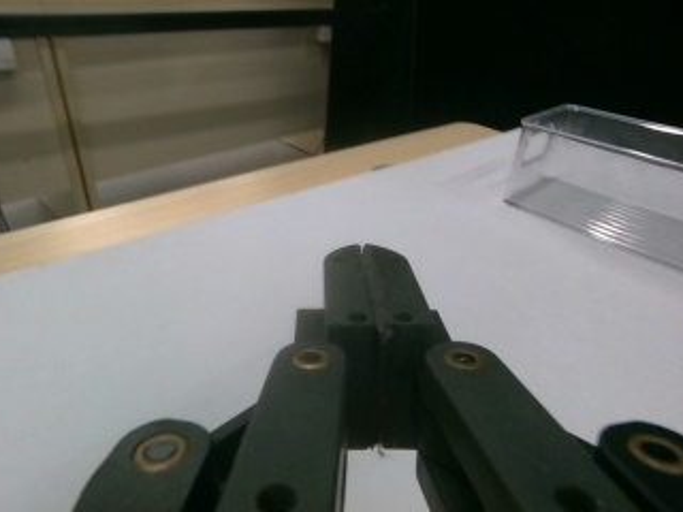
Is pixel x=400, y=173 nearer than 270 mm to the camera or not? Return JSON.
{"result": false}
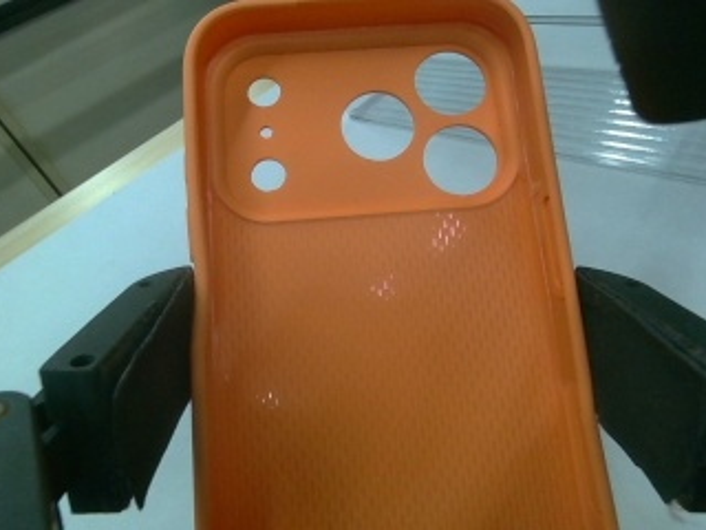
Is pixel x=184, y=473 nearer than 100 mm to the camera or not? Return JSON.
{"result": false}
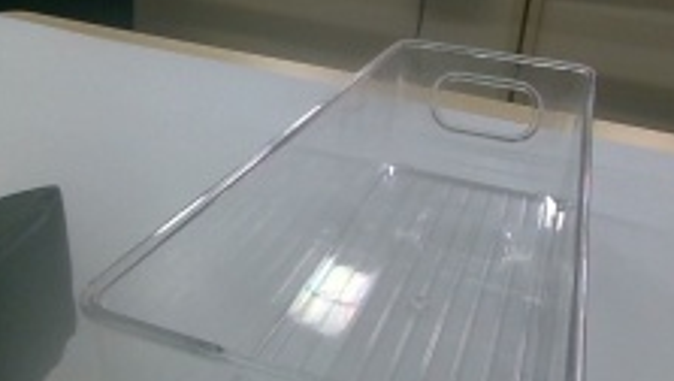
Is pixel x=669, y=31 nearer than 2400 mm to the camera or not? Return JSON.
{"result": true}
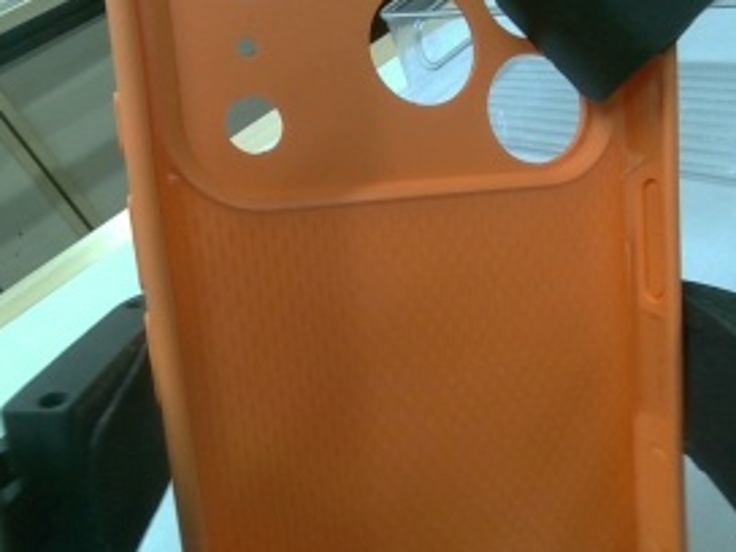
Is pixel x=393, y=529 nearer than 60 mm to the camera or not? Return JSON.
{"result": false}
